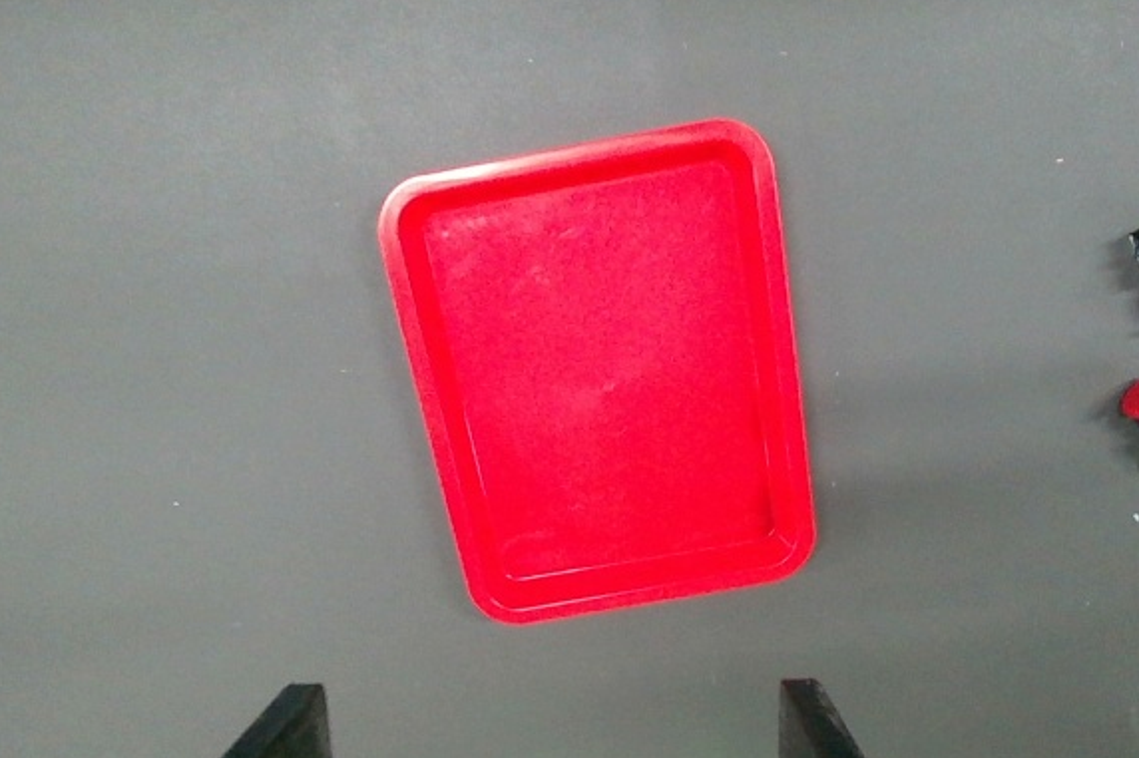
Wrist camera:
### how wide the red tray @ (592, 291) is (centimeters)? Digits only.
26.6

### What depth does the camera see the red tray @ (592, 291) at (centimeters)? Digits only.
55.0

